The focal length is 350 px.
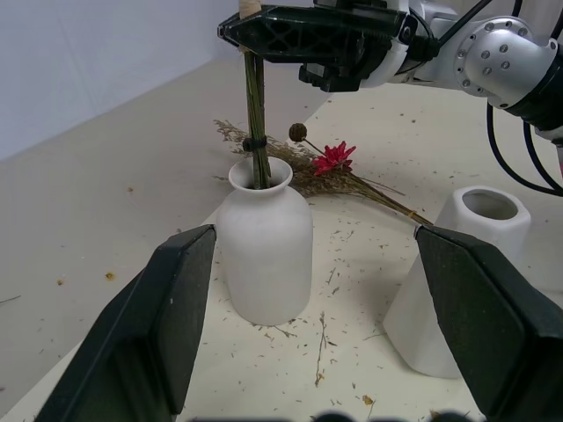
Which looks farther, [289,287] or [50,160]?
[50,160]

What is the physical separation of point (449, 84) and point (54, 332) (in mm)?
387

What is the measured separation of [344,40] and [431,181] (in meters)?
0.305

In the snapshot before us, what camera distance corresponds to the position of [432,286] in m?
0.094

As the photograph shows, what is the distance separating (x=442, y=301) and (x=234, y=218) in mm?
168

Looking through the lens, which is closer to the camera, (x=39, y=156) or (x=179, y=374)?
(x=179, y=374)

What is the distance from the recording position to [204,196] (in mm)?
434

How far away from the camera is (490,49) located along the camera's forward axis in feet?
0.789

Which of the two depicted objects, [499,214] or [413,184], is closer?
[499,214]

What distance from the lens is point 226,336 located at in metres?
0.286

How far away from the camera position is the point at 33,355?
27.7 centimetres

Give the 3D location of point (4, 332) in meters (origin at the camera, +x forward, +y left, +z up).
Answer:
(0.294, 0.239, -0.103)

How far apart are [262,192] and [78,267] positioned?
0.788ft

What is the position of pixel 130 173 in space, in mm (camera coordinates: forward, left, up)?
(481, 212, 55)

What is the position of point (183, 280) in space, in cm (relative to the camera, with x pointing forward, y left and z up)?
(7.4, 2.1, -1.5)

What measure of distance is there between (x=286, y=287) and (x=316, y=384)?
0.074 meters

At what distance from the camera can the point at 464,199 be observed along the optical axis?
0.208 metres

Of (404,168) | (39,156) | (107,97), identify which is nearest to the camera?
(404,168)

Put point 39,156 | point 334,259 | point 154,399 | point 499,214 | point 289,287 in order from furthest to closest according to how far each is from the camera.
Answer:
point 39,156, point 334,259, point 289,287, point 499,214, point 154,399

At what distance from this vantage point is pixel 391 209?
40.6 centimetres

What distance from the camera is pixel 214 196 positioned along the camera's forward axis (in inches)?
17.06

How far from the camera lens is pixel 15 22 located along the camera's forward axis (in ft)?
1.636

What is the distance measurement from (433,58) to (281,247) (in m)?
0.180
